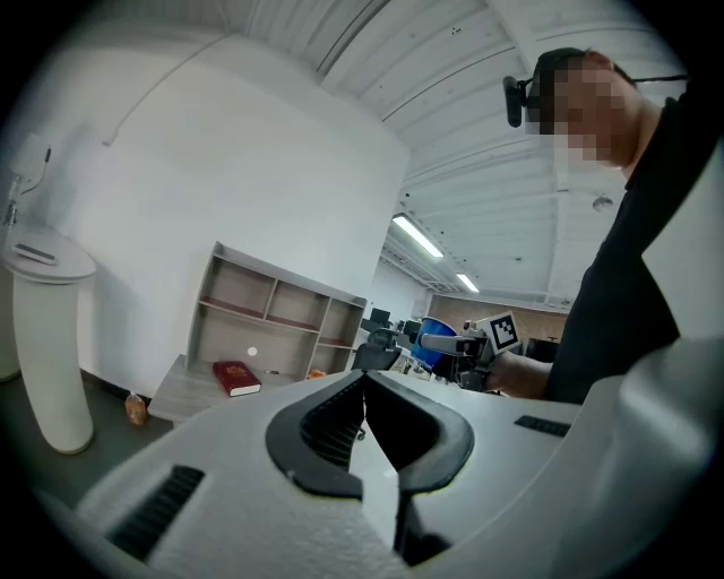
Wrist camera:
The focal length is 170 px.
depth at point x=368, y=290: 125.3 cm
depth at point x=358, y=236: 116.2 cm
depth at point x=361, y=140: 109.0 cm
depth at point x=298, y=156: 85.0 cm
depth at point x=352, y=156: 106.4 cm
depth at point x=327, y=320: 107.9 cm
point x=470, y=299 depth value: 465.8 cm
